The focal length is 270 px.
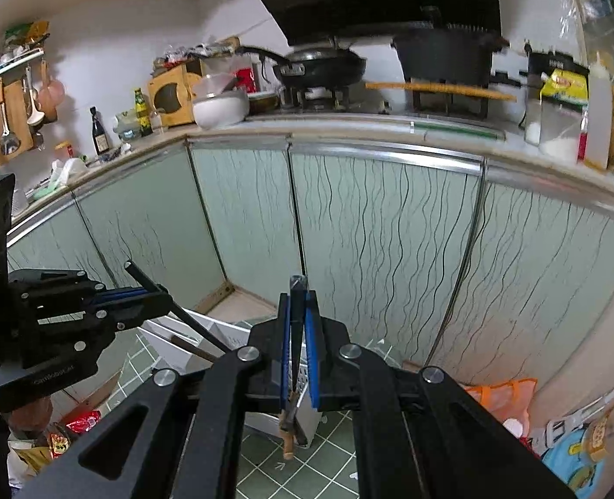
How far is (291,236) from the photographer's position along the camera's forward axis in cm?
79.5

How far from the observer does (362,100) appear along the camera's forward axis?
38.27 inches

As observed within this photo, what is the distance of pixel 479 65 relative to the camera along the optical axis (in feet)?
1.476

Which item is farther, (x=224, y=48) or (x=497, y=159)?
(x=224, y=48)

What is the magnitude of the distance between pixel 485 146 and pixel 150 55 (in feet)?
5.137

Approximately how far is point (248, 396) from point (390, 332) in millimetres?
787

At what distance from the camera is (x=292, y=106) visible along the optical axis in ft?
2.940

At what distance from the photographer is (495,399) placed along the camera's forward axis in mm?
461

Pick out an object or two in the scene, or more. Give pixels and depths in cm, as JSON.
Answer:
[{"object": "counter", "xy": [341, 127], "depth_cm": 53.5}]

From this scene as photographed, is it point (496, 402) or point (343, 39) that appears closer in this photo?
point (496, 402)

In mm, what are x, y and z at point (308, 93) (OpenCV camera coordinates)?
(11, -568, 859)

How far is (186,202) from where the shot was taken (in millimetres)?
925

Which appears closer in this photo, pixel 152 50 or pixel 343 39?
pixel 343 39

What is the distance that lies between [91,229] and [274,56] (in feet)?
2.464

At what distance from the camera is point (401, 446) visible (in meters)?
0.046

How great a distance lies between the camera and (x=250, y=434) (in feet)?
1.112

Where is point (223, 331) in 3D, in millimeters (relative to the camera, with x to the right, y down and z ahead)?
(-103, 103, 312)

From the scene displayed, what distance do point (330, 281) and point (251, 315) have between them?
0.506 m
